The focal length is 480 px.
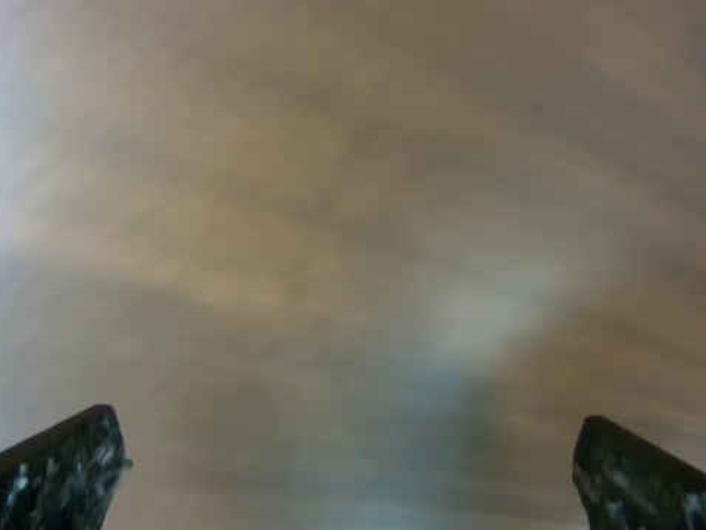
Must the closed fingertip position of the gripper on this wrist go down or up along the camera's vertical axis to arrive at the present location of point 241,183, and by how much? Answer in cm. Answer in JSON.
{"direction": "up", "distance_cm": 7.0}

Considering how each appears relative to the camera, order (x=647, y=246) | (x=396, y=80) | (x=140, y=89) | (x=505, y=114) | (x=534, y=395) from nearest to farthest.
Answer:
1. (x=140, y=89)
2. (x=396, y=80)
3. (x=505, y=114)
4. (x=534, y=395)
5. (x=647, y=246)

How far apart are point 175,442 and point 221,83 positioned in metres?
0.158

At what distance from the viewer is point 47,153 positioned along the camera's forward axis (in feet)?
0.602

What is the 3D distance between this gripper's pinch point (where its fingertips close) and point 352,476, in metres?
0.166

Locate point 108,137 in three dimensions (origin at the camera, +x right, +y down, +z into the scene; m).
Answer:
(-0.098, -0.051, 0.191)

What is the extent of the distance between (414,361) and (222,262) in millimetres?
112

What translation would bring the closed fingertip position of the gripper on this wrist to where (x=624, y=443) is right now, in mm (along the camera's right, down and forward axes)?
(46, -4, -15)

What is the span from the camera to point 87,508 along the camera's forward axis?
0.084 m

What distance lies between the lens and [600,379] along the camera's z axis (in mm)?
308

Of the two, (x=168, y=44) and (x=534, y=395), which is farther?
(x=534, y=395)

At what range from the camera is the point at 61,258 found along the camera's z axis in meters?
0.188

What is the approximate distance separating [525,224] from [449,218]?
5.2 centimetres

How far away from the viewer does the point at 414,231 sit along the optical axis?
0.812 ft

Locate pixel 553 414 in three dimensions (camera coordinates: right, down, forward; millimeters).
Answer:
(125, 93, 294)

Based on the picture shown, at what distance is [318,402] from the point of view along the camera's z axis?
234 mm

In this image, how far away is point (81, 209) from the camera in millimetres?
189

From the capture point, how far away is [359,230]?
0.773ft

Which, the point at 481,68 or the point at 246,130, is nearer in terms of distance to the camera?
the point at 246,130

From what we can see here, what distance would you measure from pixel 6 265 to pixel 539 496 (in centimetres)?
30.9

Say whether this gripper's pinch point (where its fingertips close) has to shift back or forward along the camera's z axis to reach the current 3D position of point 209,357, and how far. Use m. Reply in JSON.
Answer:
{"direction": "forward", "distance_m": 0.117}

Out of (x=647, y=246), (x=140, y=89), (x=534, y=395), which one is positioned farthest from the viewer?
(x=647, y=246)

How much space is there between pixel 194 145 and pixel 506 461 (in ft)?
0.803

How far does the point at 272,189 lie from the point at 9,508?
16.7 cm

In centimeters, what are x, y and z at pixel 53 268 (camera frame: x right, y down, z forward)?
(-11.8, 0.1, 18.7)

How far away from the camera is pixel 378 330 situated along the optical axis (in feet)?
0.799

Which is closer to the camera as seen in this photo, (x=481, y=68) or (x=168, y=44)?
(x=168, y=44)
